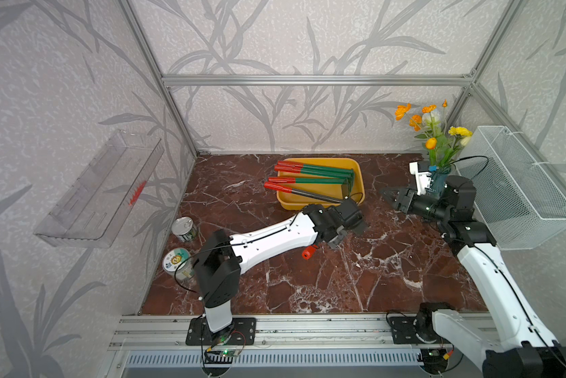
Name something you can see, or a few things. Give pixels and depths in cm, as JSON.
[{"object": "upright metal tin can", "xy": [183, 227], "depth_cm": 91.5}, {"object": "orange yellow artificial flowers", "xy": [443, 144], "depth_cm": 89.0}]
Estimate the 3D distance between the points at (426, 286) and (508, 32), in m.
0.881
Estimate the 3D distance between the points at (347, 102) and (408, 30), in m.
0.332
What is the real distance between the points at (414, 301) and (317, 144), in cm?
76.6
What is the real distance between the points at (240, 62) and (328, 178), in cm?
58.5
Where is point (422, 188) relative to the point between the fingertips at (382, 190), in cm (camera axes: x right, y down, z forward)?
8.3, -0.9, -7.1
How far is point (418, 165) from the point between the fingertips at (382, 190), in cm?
12.3
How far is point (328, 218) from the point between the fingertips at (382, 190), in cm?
24.7
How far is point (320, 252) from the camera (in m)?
0.914
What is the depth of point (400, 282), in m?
0.847
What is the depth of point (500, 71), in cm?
86.0
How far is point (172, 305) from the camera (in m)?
0.802
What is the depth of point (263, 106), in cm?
108.0
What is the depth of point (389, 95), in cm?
104.4
